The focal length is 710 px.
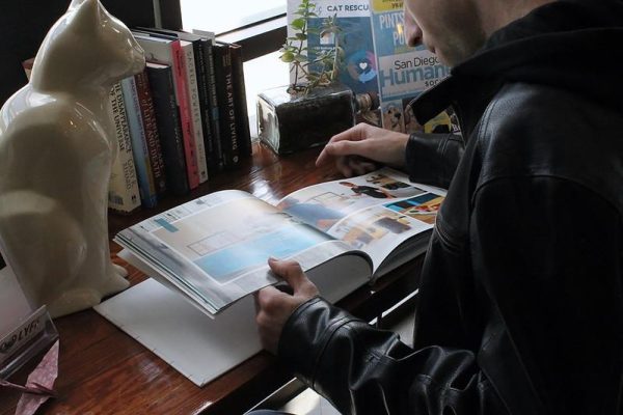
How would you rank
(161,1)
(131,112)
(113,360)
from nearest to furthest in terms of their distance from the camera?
(113,360) → (131,112) → (161,1)

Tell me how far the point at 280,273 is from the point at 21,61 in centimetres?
62

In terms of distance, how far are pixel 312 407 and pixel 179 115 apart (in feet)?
2.72

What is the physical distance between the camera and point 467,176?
730 mm

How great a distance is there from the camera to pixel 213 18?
180 centimetres

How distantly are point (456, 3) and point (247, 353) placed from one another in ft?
1.53

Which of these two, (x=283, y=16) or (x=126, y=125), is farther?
(x=283, y=16)

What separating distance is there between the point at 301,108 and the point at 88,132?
592mm

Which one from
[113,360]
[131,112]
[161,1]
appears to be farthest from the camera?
[161,1]

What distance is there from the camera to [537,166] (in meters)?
0.65

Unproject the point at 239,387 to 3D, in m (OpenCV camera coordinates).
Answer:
(-0.08, 0.20, 0.80)

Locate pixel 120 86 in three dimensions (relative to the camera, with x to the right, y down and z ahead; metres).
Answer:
(-0.30, -0.19, 1.11)

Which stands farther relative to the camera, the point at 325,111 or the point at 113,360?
the point at 325,111

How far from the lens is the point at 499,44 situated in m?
0.72

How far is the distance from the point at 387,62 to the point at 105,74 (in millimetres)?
687

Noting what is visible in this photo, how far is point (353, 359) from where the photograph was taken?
0.82 meters

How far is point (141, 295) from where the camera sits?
0.96m

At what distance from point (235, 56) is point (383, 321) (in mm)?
861

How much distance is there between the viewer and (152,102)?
1.16m

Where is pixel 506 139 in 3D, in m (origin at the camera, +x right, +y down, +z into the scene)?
(0.18, -0.06, 0.67)

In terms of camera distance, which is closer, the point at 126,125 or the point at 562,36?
the point at 562,36

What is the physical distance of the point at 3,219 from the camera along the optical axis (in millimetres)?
840

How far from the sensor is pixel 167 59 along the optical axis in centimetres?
117
